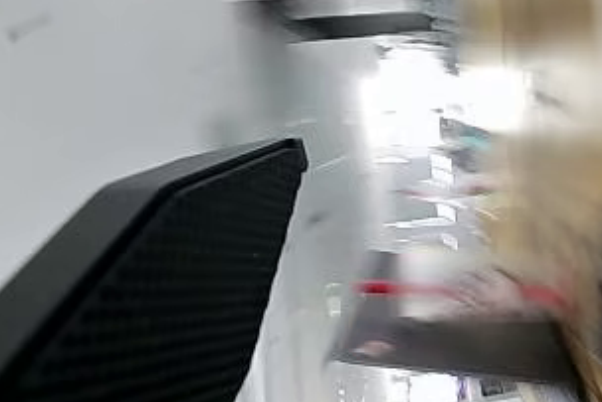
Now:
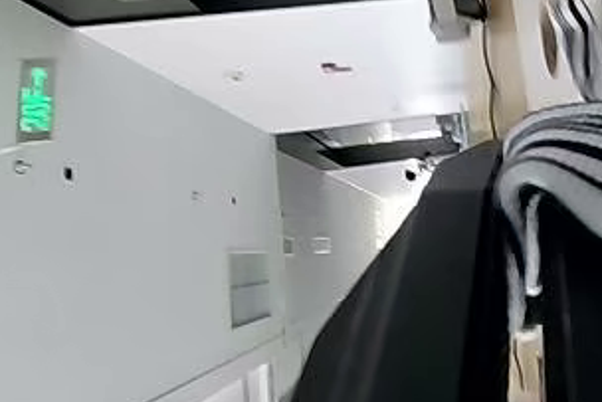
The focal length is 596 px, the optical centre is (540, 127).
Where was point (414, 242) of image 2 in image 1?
on the gripper
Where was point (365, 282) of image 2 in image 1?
on the gripper
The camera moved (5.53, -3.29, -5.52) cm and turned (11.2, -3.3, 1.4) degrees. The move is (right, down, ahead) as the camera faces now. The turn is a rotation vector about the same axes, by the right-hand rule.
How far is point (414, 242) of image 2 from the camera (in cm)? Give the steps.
In image 1: it moves with the camera, so can't triangulate
Depth by eye ≈ 6.8 cm
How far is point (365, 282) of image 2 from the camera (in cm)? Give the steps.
In image 1: it moves with the camera, so can't triangulate
Depth by eye ≈ 6.5 cm
